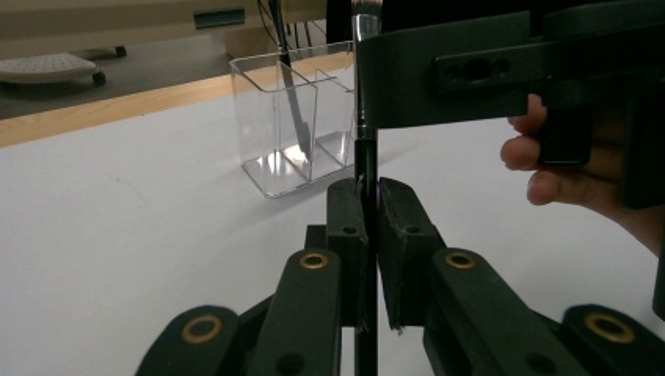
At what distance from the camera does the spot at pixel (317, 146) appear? 29.1 centimetres
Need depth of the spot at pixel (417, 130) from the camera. 40.5 centimetres
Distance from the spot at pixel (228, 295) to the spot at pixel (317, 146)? 13.8 centimetres
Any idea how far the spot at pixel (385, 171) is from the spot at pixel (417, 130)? 9.6 centimetres
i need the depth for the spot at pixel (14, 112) 136.8 centimetres
